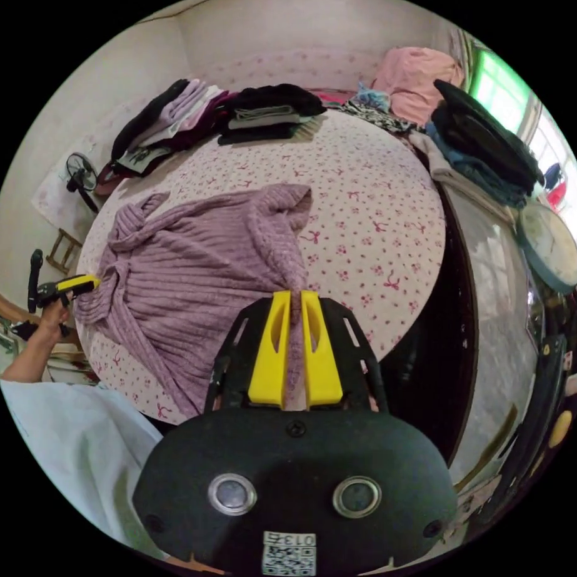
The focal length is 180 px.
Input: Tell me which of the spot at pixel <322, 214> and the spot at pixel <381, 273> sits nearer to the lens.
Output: the spot at pixel <381, 273>
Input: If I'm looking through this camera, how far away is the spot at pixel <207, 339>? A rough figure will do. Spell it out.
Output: twenty-three centimetres
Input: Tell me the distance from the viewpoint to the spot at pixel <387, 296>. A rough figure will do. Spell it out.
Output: twenty-four centimetres
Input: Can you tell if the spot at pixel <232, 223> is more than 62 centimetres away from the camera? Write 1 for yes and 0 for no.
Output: 0
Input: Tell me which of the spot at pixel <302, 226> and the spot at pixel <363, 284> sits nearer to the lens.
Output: the spot at pixel <363, 284>
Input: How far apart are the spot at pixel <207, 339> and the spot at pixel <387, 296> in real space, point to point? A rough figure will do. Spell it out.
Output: twenty-seven centimetres
